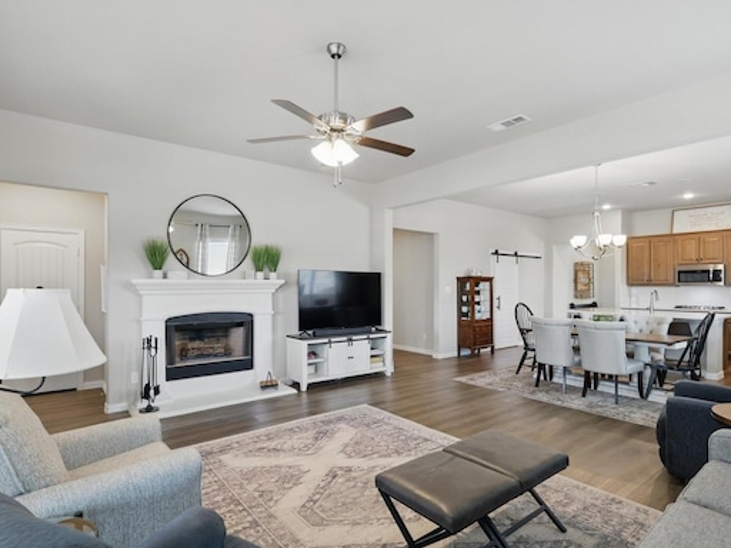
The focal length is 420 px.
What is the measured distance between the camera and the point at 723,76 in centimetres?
328

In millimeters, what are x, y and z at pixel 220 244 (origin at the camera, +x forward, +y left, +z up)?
(5210, 1821, 362)

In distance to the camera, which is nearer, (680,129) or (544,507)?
(544,507)

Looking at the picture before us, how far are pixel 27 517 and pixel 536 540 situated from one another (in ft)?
7.69

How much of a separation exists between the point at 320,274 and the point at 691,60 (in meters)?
4.31

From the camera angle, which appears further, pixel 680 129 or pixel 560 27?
pixel 680 129

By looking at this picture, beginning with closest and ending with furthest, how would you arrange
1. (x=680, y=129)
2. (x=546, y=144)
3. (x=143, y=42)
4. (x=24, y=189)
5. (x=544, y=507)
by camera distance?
(x=544, y=507), (x=143, y=42), (x=680, y=129), (x=546, y=144), (x=24, y=189)

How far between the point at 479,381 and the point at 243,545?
4852 mm

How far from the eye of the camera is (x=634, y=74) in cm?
327

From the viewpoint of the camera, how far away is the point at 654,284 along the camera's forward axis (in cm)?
849

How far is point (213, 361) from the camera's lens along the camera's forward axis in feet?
16.5

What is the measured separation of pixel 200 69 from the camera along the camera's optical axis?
3.19 m

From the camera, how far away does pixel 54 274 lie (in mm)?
5414

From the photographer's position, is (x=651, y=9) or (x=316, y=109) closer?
(x=651, y=9)

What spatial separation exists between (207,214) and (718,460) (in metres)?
5.11

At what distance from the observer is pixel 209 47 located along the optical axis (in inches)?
115

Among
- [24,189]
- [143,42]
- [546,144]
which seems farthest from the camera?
[24,189]

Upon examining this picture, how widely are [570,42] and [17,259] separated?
6346 millimetres

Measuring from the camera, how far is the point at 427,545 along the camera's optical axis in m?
2.09

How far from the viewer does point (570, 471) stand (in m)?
3.04

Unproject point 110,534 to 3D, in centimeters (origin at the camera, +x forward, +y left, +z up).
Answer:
(162, 102, -104)

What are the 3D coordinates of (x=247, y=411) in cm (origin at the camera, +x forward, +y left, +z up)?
(444, 128, -149)

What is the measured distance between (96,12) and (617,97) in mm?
3952
